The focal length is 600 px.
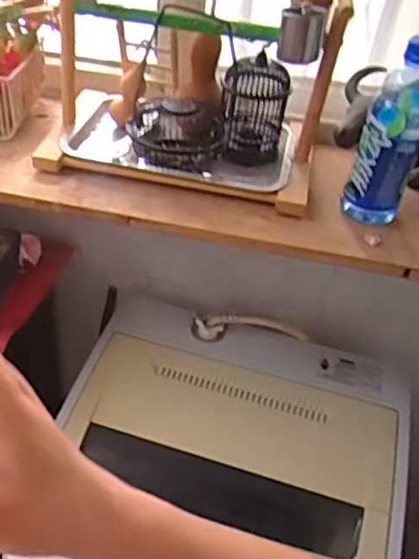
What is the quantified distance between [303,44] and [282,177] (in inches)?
6.30

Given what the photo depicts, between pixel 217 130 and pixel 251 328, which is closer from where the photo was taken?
pixel 217 130

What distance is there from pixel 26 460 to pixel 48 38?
84.1 cm

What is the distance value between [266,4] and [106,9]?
0.279m

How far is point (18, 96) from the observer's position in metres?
0.840

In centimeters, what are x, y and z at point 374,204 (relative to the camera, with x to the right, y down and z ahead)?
(19.3, -8.7, 74.8)

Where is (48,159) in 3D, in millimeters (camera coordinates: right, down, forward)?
(-209, -154, 779)

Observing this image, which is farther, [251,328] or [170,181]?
[251,328]

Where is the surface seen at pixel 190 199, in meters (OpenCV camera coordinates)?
(-0.025, -0.099, 0.776)

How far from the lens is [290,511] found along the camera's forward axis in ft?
2.799

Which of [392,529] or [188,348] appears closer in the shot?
[392,529]

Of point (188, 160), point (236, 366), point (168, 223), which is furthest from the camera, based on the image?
point (236, 366)

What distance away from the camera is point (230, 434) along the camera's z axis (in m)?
0.829

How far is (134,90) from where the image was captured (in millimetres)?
828

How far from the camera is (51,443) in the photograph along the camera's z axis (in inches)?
8.97

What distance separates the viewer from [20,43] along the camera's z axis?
834 millimetres

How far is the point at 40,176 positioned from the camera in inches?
30.66

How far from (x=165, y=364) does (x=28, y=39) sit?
0.497 m

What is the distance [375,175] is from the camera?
0.726 metres

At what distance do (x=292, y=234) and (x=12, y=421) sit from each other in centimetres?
56.1

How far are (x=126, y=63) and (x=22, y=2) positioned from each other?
0.173 metres

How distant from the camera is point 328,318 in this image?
1.083 m

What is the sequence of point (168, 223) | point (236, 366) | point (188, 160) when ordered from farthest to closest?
point (236, 366)
point (188, 160)
point (168, 223)
